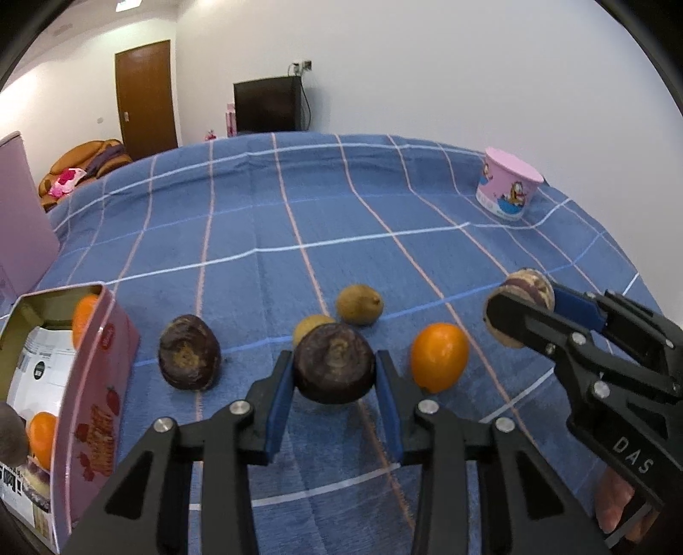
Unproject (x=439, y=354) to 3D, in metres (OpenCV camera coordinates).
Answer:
(0.054, 0.032, 0.124)

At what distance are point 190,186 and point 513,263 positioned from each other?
0.391 metres

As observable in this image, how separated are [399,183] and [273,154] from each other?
0.178 m

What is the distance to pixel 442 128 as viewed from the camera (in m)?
0.883

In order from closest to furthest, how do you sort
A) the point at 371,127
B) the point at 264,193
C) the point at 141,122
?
the point at 264,193 → the point at 371,127 → the point at 141,122

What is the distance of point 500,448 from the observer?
54mm

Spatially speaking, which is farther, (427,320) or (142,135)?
(142,135)

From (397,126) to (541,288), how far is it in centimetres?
124.0

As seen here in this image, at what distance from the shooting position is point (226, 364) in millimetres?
142

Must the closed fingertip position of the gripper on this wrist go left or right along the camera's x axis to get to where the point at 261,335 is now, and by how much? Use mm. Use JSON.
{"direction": "left", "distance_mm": 46}

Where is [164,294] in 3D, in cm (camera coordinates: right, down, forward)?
(-13.6, 0.2, 17.7)

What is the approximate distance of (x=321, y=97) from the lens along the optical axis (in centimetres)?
123.1

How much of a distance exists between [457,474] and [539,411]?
13.2 cm

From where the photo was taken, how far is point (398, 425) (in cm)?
7.3

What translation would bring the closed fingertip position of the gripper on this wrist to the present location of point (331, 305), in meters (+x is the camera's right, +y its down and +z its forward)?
(-0.001, -0.026, 0.050)

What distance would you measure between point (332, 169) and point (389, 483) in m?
0.339

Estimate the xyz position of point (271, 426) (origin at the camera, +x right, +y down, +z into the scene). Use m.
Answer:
(-0.020, 0.043, 0.073)

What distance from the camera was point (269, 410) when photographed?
7.9 cm

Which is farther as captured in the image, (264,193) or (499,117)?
(499,117)

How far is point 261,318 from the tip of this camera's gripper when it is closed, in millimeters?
64

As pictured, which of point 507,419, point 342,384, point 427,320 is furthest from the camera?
point 427,320

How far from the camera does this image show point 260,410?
0.079 meters

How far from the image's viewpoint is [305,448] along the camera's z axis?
112mm

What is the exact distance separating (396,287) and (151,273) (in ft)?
0.698

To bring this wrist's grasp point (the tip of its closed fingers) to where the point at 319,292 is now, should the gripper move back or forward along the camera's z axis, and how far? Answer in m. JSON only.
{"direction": "forward", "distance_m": 0.058}

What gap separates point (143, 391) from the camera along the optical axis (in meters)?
0.120

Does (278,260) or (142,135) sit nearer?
(278,260)
